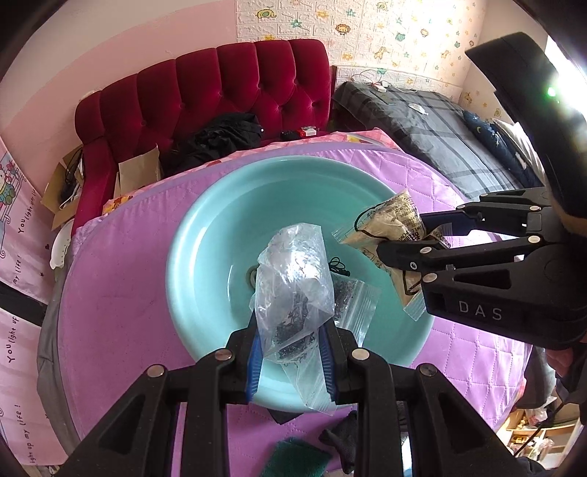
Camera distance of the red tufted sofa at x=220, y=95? 77.9 centimeters
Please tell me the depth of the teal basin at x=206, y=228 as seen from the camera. 23.6 centimeters
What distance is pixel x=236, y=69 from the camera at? 71.2 centimeters
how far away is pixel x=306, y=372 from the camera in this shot 12.7 centimeters
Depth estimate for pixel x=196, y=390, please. 5.6 centimeters
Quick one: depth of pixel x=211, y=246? 24.6 centimeters
